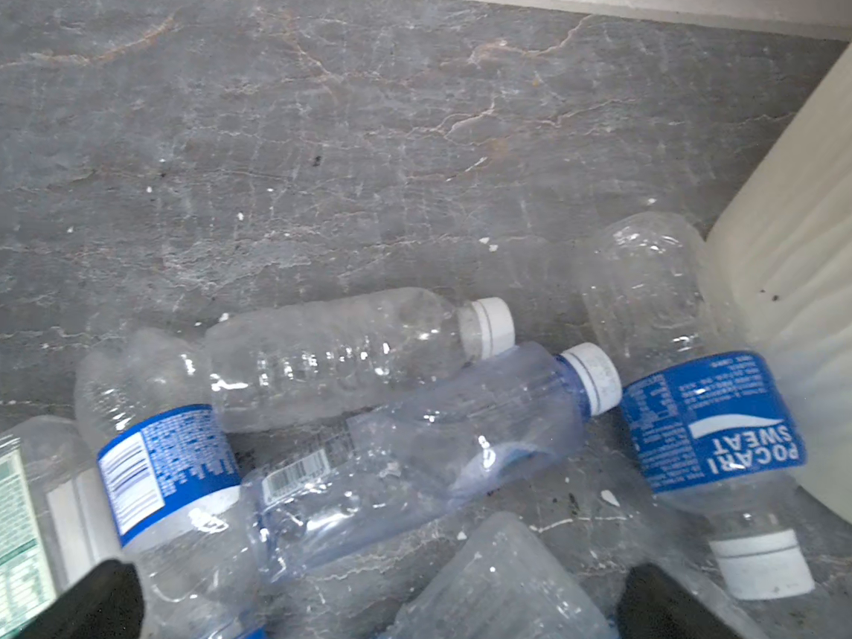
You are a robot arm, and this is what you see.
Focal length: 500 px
[request] The white cap at (761, 563) or the bottle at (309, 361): which is closer to the fingertips of the gripper?
[reply] bottle
[request] Which direction, right or left, would a robot push the blue barcode label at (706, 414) to get it to the bottle?
[reply] left
[request] Is the blue barcode label located up or down from the white cap at (761, 563), as seen in the picture?
[reply] up
